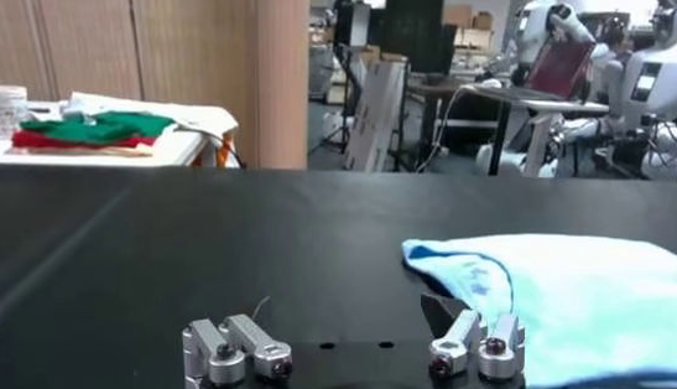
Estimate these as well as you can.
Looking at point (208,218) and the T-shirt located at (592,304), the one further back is point (208,218).
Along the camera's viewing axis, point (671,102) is 1726 mm out.
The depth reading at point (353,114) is 3949 mm.
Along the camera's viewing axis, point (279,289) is 376 mm out.
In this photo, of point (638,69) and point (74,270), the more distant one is point (638,69).
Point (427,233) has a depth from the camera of 498 mm.
